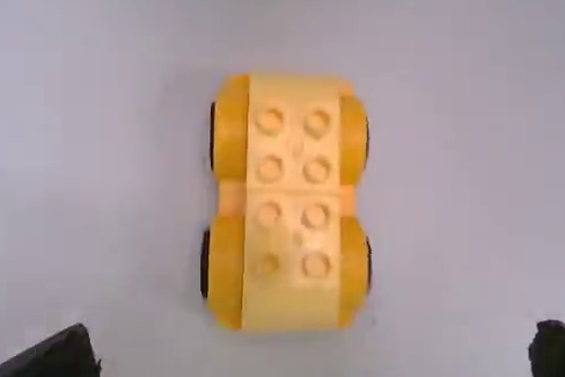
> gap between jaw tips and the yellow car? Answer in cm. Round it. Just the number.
6
